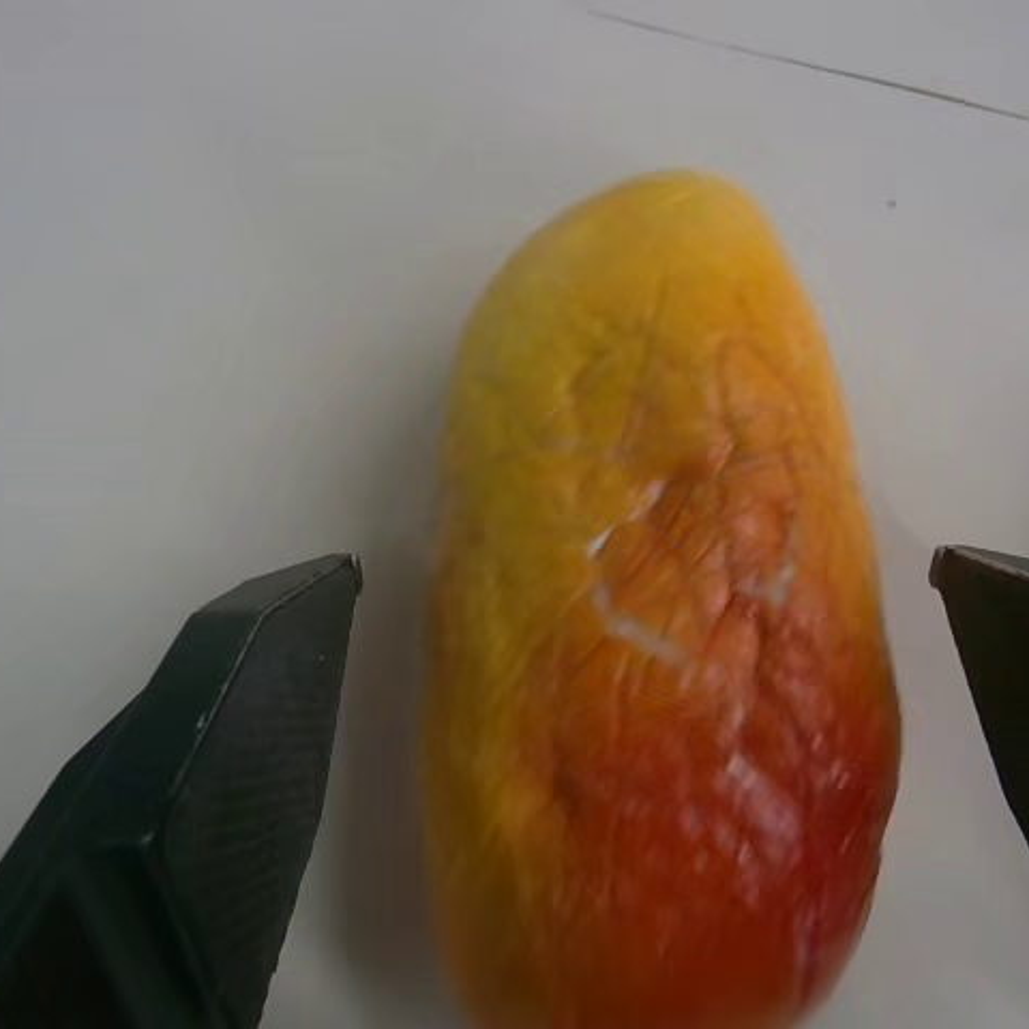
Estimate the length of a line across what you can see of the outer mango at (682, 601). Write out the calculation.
True span ≈ 4.6 cm
Endpoints: (431, 601), (880, 601)
Apparent span = 880 − 431 = 449 px
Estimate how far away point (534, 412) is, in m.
0.088
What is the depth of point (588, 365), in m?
0.088
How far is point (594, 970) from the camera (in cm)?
6.9
